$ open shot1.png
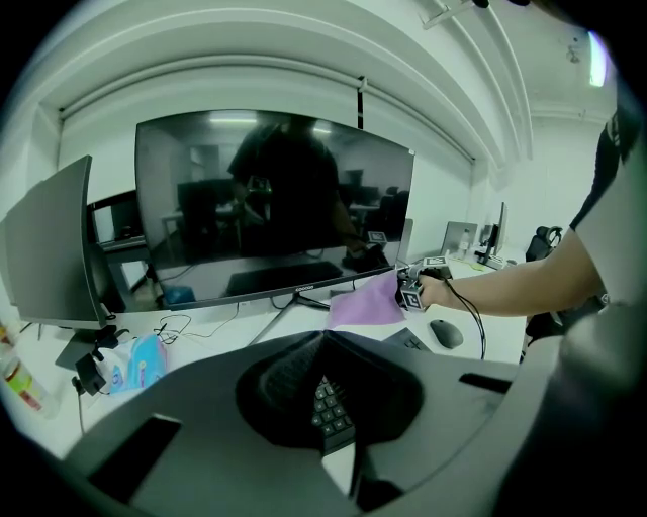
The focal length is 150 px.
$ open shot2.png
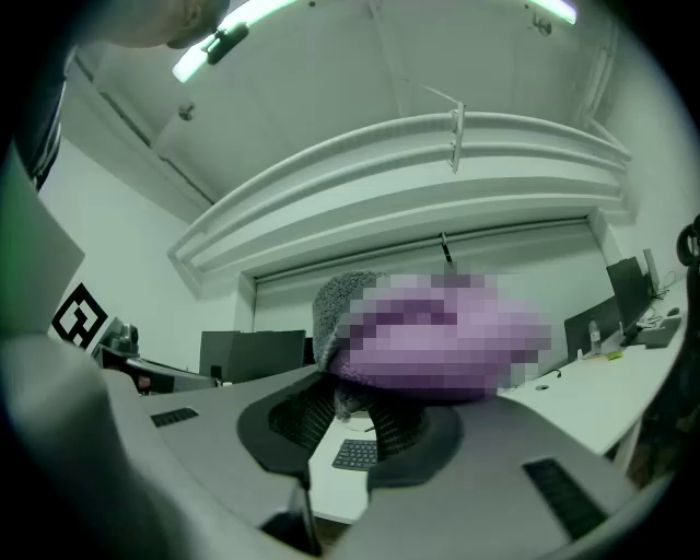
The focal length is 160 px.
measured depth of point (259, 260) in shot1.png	0.297m
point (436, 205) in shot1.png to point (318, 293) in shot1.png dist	1.315m
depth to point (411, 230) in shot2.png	1.143m
